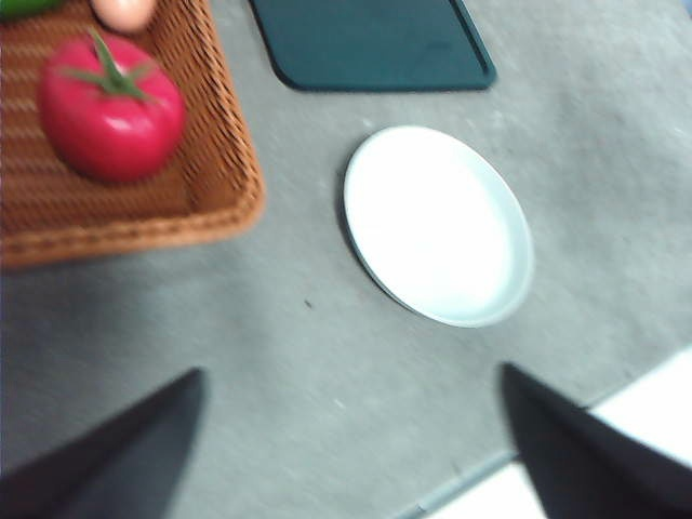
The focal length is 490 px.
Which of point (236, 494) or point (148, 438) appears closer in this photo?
point (148, 438)

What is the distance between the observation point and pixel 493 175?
1.558ft

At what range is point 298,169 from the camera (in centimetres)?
40.3

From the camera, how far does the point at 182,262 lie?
33.2 cm

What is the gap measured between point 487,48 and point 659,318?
359mm

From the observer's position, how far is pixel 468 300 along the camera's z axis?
1.380ft

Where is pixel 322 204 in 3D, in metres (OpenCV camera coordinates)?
(-0.026, -0.045, 0.399)

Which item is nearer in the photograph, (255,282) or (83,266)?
(83,266)

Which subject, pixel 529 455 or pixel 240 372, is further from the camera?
pixel 240 372

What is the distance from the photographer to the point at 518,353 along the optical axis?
0.426m

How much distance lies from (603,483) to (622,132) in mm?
668

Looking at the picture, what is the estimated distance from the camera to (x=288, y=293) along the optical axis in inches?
14.03

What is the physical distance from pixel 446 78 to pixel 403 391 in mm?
338

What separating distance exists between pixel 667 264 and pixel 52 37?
0.638 metres

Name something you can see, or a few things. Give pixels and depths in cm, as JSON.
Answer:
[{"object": "wicker basket", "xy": [233, 162], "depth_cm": 31.3}, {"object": "tomato", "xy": [109, 106], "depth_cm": 27.0}]

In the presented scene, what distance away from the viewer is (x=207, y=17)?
1.117 feet

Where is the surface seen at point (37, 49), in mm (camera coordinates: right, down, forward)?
(-219, -146, 339)

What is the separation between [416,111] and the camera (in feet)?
1.607
